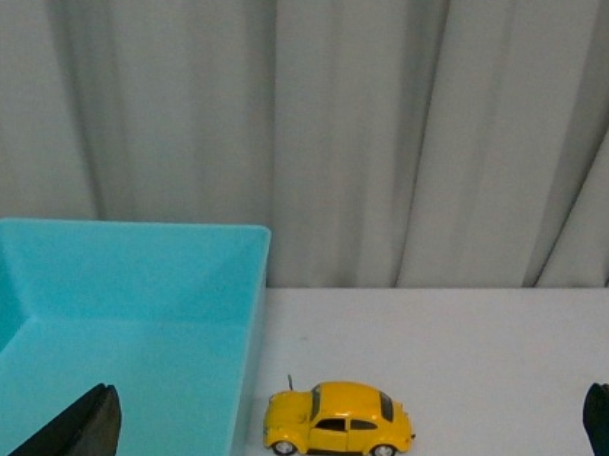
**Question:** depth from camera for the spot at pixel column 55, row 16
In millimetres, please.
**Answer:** Maybe 448 millimetres.

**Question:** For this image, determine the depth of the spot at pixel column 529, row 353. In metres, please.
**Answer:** About 0.512 metres from the camera.

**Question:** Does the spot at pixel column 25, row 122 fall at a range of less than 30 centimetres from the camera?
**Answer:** No.

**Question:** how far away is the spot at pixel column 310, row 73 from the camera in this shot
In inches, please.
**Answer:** 18.7 inches, roughly.

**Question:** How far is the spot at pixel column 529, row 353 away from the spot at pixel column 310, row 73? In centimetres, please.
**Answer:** They're about 30.9 centimetres apart.

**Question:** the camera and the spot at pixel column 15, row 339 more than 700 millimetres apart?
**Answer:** No.

